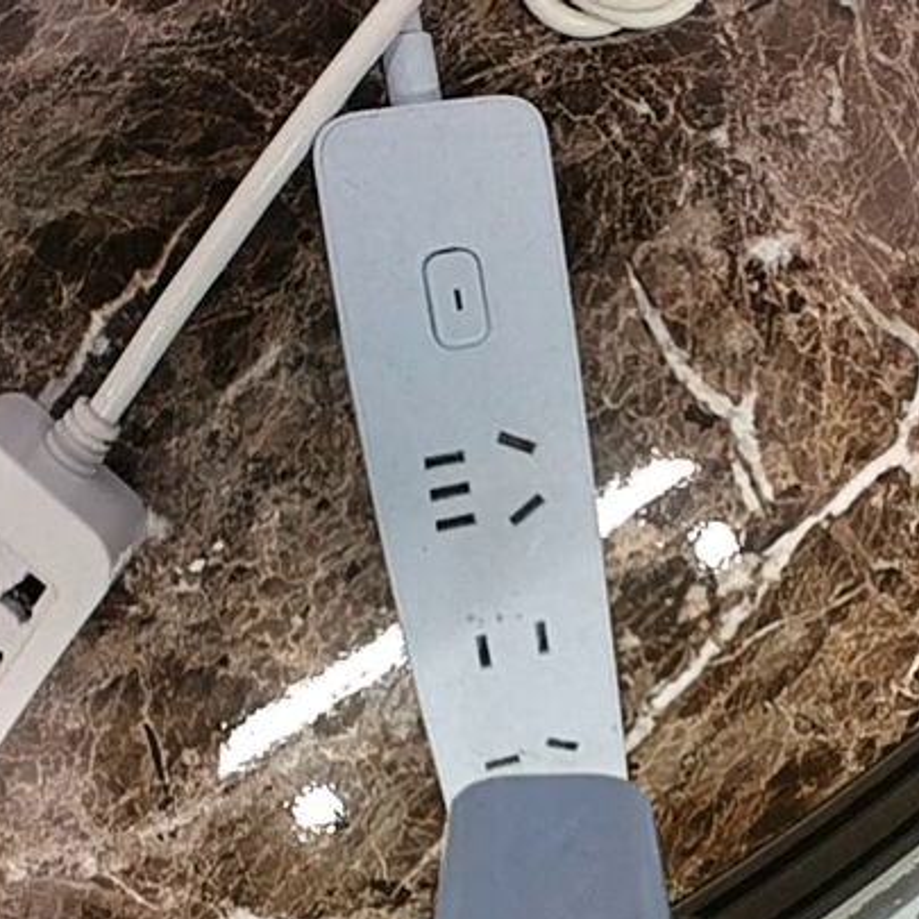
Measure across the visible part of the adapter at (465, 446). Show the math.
Actual size ≈ 4.3 cm
Edge pixels: (366, 461), (586, 430)
Apparent size = √((586 − 366)² + (461 − 430)²) = 222 px
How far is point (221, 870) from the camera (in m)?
0.192
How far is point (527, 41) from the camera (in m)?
0.148
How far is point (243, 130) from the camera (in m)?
0.140
